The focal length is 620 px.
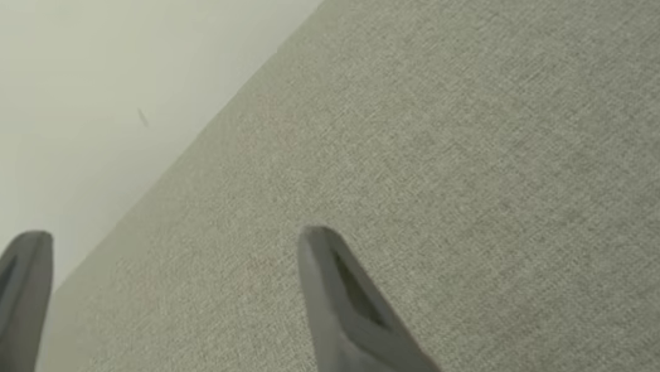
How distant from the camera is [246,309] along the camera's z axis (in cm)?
27.5

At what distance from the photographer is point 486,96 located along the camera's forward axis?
0.258m

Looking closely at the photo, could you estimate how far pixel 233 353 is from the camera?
10.36 inches

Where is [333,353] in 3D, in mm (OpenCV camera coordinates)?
(0, 24, 91)

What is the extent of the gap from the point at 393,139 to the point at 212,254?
0.370 feet

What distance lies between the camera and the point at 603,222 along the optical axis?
0.647 ft

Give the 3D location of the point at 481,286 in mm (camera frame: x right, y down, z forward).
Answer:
(47, 32, 210)

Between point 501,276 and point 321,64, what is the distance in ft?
0.666

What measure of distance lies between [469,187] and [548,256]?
0.140 ft

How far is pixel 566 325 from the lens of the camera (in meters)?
0.186

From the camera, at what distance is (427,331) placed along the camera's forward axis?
211 mm

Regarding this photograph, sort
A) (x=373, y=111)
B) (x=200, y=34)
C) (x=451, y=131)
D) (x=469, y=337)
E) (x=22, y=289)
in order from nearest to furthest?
(x=22, y=289), (x=469, y=337), (x=451, y=131), (x=373, y=111), (x=200, y=34)

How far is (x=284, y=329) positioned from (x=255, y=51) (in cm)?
42.0

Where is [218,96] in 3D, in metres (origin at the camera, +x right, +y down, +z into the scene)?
(-0.113, -0.092, 0.630)

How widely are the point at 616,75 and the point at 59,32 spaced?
49.8cm

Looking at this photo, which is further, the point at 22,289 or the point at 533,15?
the point at 533,15

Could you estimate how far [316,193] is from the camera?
29.1 cm

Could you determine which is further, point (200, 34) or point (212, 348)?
point (200, 34)

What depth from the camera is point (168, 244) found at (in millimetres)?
371

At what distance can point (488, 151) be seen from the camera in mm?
240

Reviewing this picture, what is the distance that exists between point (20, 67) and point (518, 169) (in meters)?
0.510

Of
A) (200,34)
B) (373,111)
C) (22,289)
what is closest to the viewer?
(22,289)

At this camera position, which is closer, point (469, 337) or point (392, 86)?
point (469, 337)
